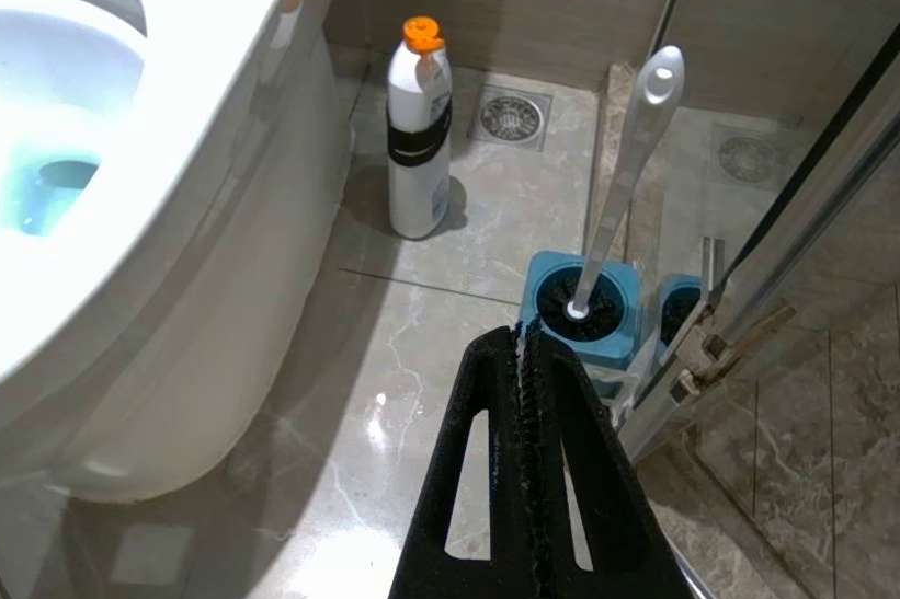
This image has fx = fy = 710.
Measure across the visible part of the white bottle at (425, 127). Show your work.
True span ~ 6.5 cm
Opposite edges: (387, 127), (448, 127)
Apparent span = 448 - 387 = 61 px
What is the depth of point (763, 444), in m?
0.747
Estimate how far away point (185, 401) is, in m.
0.626
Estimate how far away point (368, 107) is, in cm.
94.6
